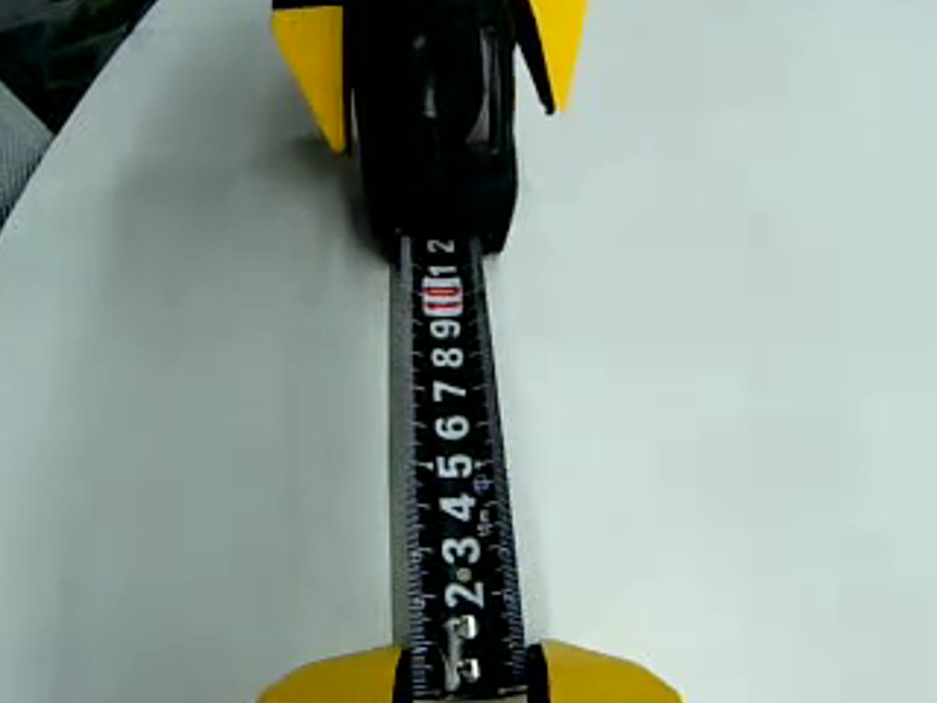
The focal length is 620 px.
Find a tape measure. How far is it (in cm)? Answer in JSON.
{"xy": [461, 593], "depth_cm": 11.5}
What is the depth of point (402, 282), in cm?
17.0
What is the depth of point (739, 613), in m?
0.125
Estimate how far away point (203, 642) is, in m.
0.124
